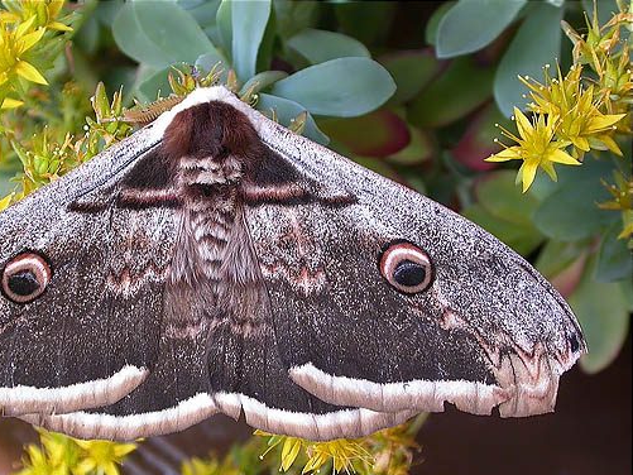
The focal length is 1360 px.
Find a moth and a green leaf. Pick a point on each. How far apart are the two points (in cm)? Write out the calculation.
Moth: pixel (223, 300), depth: about 25.4 cm
Green leaf: pixel (339, 87), depth: about 27.4 cm
Gap across the image: about 4.8 cm
Depth gap = 27.4 - 25.4 = 2.0 cm
Total distance = sqrt(gap across the image^2 + depth gap^2) = sqrt(4.8^2 + 2.0^2) = 5.2 cm
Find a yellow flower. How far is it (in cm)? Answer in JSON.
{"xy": [535, 148], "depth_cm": 25.1}
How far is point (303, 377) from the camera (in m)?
0.248
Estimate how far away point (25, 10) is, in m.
0.268
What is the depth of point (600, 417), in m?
0.352
